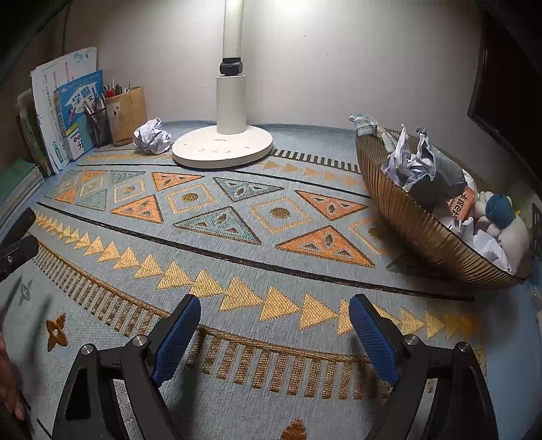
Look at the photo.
Question: How far from the surface at <157, 150> is the surface at <224, 281>?
Answer: 27 cm

Question: How far from the surface at <189, 383> is the surface at <314, 92>?
Answer: 41 cm

Question: How far from the surface at <263, 163> is the surface at <442, 258>?
Answer: 24 cm

Question: What is the distance between the camera and the surface at <314, 92>?
Answer: 29 cm

Question: Work out how far the surface at <263, 163> is from the camera's viewpoint.
Answer: 27 cm

Question: I'd like the distance from the camera to the surface at <442, 258>.
Answer: 12 cm

Question: Between the surface at <224, 281> and the surface at <189, 383>, which is at greater depth?
Answer: the surface at <224, 281>

Question: Please verify whether the lens is less than 20 cm from the surface at <237, 358>. (yes/no)
Answer: yes

